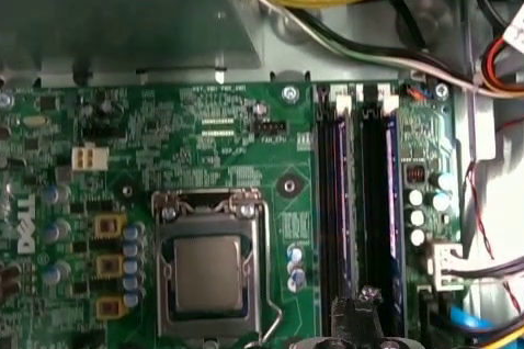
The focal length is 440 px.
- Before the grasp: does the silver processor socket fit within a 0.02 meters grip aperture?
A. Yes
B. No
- B. No
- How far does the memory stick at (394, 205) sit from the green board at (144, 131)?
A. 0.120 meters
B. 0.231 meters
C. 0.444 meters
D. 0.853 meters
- A. 0.120 meters
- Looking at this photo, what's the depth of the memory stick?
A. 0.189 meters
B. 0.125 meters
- A. 0.189 meters
